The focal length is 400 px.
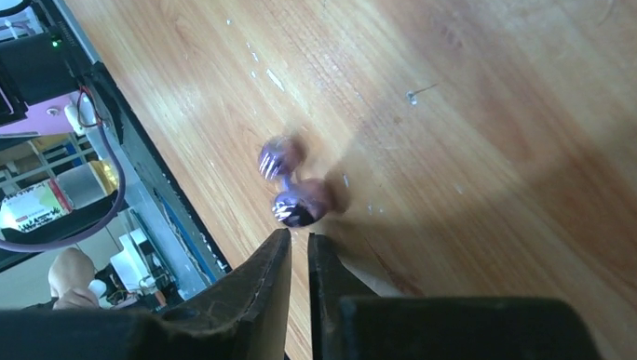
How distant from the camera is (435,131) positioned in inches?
3.22

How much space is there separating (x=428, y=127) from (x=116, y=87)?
0.369 meters

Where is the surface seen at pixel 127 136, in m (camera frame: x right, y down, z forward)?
(-0.195, -0.044, 0.405)

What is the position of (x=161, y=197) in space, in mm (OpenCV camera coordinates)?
(-162, 18, 410)

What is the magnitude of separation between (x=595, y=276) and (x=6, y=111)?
46.5cm

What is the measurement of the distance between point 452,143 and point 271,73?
2.58 inches

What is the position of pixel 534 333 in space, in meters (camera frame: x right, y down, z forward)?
(0.018, 0.012, 0.032)

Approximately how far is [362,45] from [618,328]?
7.2 centimetres

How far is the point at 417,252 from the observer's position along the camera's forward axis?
105 mm

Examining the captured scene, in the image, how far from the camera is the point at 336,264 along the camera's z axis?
0.107 meters

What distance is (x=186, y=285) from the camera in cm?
61.1

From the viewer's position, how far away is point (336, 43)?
0.094 meters

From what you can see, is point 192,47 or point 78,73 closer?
point 192,47

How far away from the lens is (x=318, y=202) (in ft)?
0.422

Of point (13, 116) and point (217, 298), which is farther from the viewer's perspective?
point (13, 116)

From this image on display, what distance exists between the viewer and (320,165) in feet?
0.412

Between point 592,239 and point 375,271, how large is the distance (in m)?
0.071

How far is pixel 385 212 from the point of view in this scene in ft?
0.358

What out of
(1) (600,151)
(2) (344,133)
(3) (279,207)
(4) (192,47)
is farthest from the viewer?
(4) (192,47)

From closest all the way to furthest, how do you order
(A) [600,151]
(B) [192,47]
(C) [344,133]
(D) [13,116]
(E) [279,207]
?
1. (A) [600,151]
2. (C) [344,133]
3. (E) [279,207]
4. (B) [192,47]
5. (D) [13,116]

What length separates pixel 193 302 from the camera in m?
0.082

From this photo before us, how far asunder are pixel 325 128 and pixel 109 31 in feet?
0.751

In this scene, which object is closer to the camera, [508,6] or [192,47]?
[508,6]
